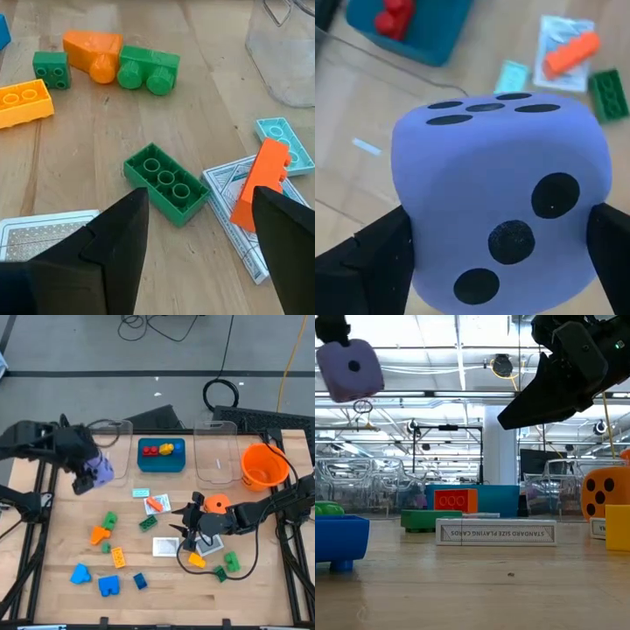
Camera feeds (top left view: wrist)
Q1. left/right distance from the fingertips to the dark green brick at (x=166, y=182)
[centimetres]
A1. 1.4 cm to the left

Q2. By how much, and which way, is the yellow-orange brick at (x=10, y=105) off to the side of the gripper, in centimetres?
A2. 15.1 cm to the left

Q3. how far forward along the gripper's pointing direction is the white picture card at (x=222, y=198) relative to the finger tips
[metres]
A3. 0.109 m

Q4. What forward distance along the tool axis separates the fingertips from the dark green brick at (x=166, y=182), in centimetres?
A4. 12.0 cm

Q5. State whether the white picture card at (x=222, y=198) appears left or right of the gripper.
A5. right

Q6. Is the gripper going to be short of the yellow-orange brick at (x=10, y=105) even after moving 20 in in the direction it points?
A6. no

